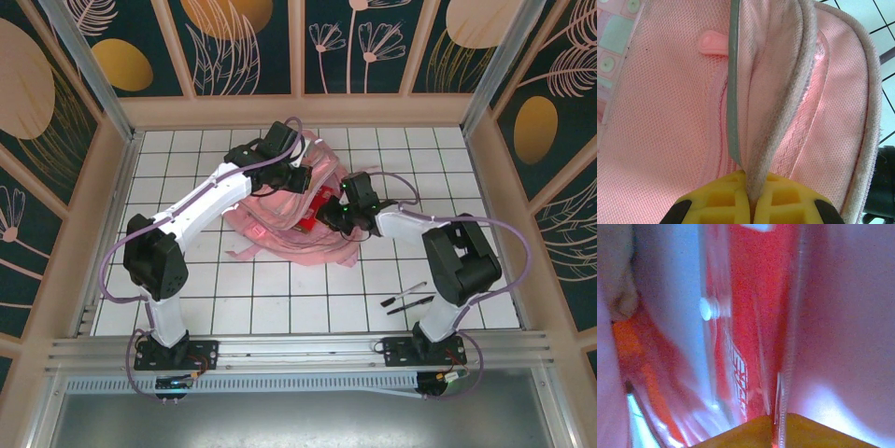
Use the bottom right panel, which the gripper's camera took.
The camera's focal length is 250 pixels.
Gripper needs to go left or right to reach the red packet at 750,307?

left

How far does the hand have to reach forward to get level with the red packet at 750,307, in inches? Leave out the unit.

2.1

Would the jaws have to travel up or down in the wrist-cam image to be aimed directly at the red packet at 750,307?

up

